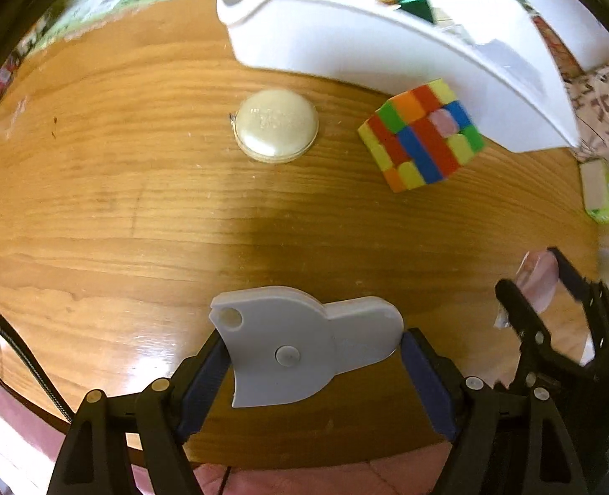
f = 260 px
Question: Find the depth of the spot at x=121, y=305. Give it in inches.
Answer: Roughly 4.8 in.

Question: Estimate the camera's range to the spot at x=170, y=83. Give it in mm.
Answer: About 131 mm from the camera.

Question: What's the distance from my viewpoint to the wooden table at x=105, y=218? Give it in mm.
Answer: Somewhere near 122 mm.

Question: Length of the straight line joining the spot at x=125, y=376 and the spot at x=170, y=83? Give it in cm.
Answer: roughly 19.4 cm

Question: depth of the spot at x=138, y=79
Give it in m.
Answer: 0.126 m.

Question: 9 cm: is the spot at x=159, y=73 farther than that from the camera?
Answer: Yes.

